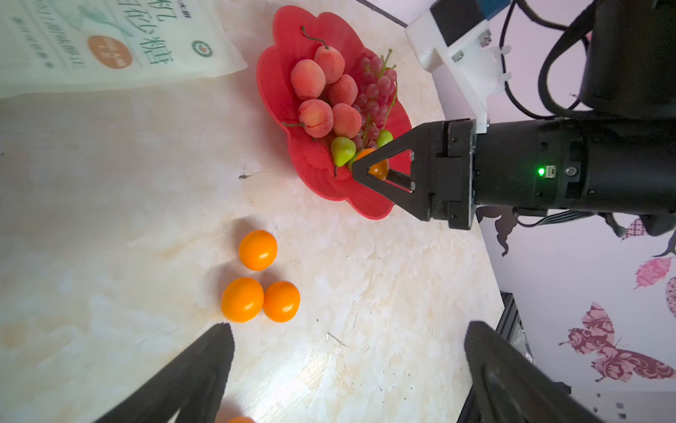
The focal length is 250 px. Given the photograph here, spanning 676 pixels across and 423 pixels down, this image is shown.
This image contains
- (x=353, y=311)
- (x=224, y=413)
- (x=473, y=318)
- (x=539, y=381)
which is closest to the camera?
(x=539, y=381)

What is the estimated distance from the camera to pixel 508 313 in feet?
2.057

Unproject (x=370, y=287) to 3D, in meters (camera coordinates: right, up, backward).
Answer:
(0.045, -0.092, -0.330)

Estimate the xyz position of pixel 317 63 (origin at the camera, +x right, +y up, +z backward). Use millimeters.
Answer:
(-25, 174, -300)

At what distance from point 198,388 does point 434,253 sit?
17.03 inches

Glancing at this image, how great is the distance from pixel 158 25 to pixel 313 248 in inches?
9.37

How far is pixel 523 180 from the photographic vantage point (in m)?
0.152

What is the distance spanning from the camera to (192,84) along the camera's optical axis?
0.751ft

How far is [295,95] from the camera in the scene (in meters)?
0.300

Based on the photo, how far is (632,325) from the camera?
0.524 m

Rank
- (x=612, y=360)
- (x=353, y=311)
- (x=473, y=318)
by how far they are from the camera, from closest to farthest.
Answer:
1. (x=353, y=311)
2. (x=473, y=318)
3. (x=612, y=360)

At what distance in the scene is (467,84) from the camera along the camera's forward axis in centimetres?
15.8

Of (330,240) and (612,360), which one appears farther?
(612,360)

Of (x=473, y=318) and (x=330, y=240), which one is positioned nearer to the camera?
(x=330, y=240)

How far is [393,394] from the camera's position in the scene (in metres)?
0.322

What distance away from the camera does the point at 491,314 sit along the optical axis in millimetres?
567

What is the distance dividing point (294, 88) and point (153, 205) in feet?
0.609

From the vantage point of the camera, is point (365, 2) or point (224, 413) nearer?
point (224, 413)

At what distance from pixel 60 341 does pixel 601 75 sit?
329 millimetres

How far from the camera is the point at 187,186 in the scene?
0.212m

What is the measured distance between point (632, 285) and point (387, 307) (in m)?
0.583

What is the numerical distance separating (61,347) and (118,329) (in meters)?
0.024

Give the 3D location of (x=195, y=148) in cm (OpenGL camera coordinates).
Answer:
(-12.6, 5.3, -22.1)
